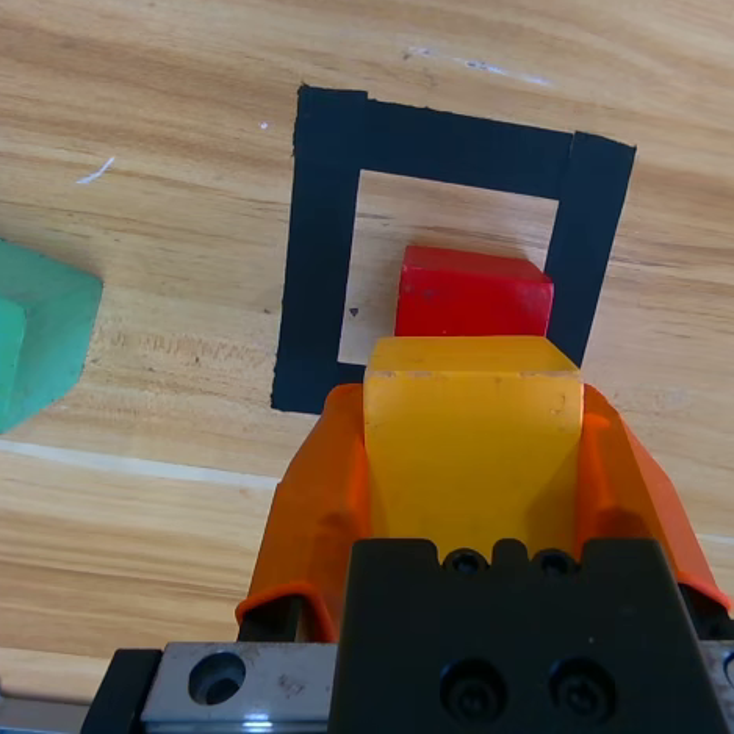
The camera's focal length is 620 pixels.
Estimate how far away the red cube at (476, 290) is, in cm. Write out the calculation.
Physical size ≈ 4.0 cm
Endpoints: (400, 290), (553, 292)
Size in pixels = √((553 − 400)² + (292 − 290)²) = 153 px
Distance = focal length × physical size / size in pixels = 620 × 4.0 / 153 = 16.2 cm
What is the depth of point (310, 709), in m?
0.073
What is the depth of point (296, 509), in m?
0.104
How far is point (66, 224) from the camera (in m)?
0.190
